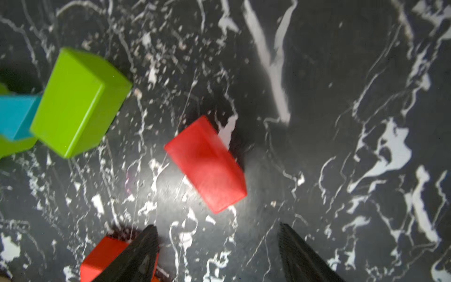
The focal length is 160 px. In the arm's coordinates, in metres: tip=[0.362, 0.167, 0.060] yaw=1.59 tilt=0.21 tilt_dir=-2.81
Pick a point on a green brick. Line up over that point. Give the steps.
Green brick: at (87, 91)
Spot straight below the gripper: (223, 212)
Offset right in the picture ≈ -0.083 m
Offset up in the picture ≈ 0.077 m
Picture right, in the arm's axes = (cos(yaw), sin(yaw)) = (cos(1.59), sin(1.59)) = (-0.019, 1.000)
Picture up, in the arm's axes = (-sin(yaw), cos(yaw)) = (-1.000, -0.019)
Move = offset right · picture right + offset up · picture up = -0.083 · (-0.019, 1.000) + 0.077 · (-1.000, -0.019) = (-0.075, -0.084) m
Goal = tip + move = (0.362, 0.167) + (-0.075, -0.084) = (0.287, 0.083) m
Distance to move = √((-0.075)² + (-0.084)²) = 0.113 m
Lined up before moving (within 0.02 m)? 0.113 ≥ 0.02, so no
